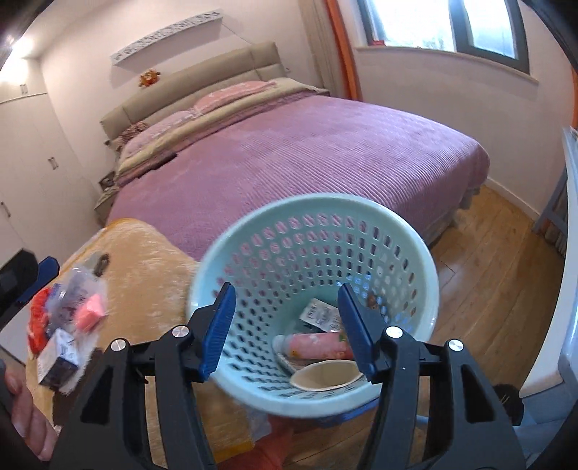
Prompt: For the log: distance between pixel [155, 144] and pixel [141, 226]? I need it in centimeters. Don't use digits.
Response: one hundred thirty-two centimetres

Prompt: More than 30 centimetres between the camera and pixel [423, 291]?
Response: no

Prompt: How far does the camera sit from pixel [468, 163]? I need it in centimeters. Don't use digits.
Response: sixty-four centimetres

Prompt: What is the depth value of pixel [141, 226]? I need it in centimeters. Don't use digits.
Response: thirty-five centimetres

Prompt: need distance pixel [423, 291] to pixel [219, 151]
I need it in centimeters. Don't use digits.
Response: one hundred eleven centimetres

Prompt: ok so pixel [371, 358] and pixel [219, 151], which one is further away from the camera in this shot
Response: pixel [219, 151]

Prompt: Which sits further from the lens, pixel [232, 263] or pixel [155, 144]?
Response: pixel [155, 144]

